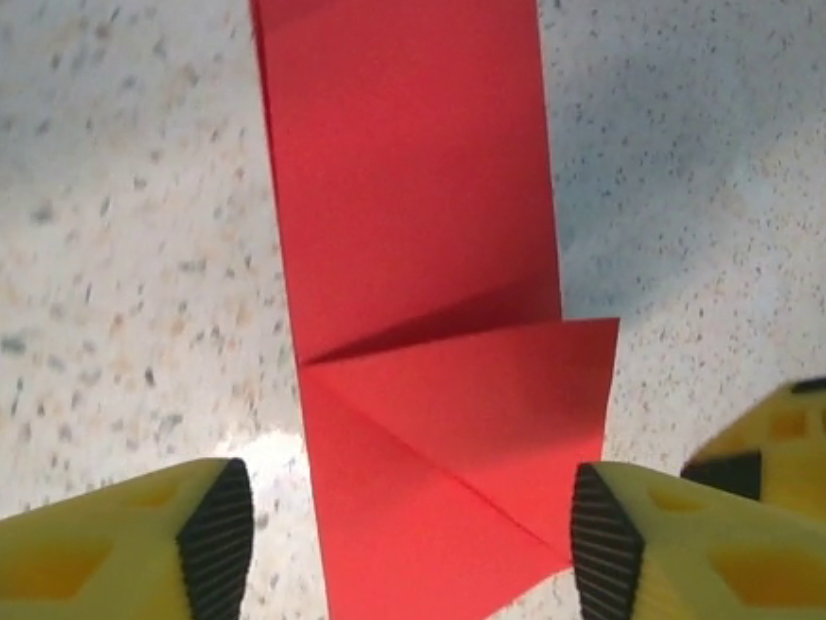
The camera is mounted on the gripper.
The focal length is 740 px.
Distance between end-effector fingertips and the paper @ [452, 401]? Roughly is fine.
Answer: about 12 cm
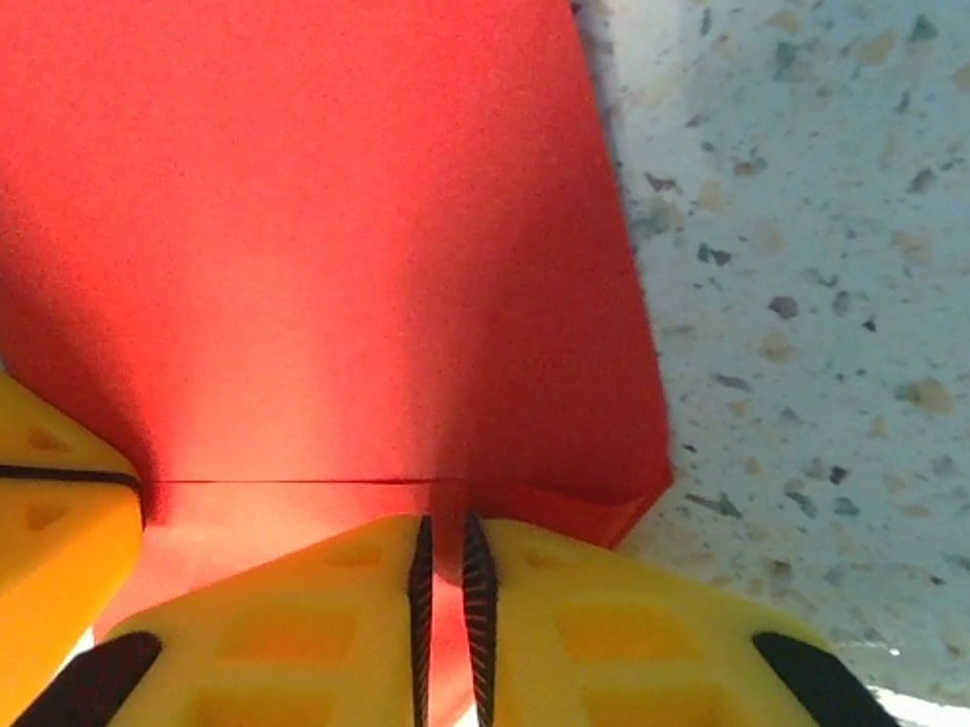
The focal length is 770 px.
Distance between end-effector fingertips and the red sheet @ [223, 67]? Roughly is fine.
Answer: about 6 cm
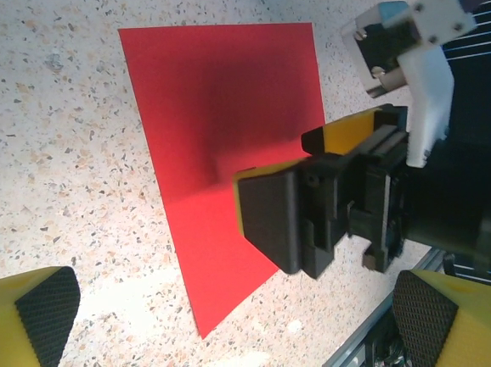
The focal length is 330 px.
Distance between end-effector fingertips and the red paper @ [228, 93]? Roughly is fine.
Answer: about 16 cm
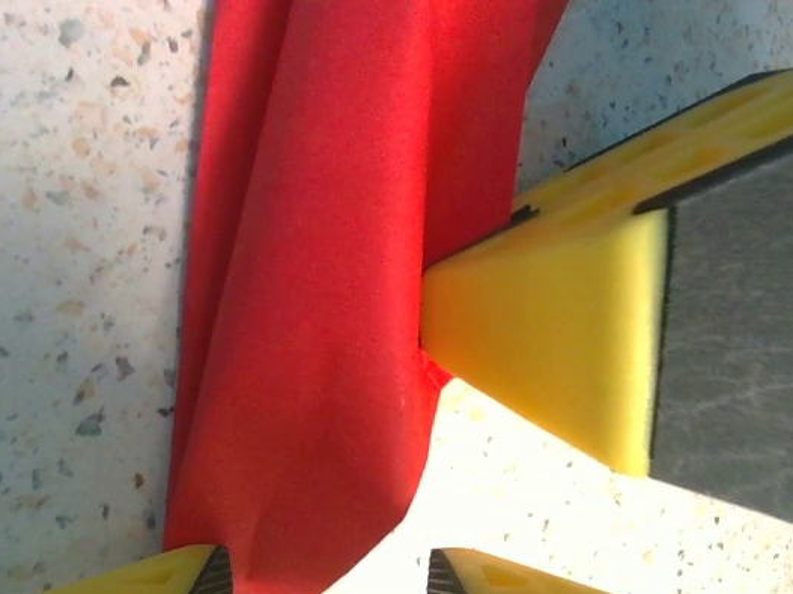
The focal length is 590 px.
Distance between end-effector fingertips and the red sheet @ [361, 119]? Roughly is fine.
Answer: about 7 cm
